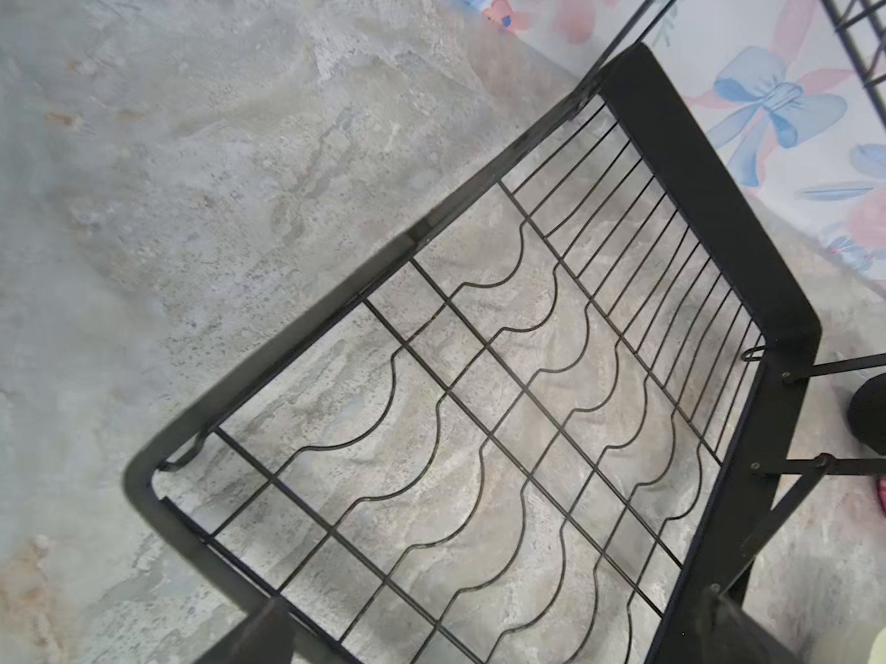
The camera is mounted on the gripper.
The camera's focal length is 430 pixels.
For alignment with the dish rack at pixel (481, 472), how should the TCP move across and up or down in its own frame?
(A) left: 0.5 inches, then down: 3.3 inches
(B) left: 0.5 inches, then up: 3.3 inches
A
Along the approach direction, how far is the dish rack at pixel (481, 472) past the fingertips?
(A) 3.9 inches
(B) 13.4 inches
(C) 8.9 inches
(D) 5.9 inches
D
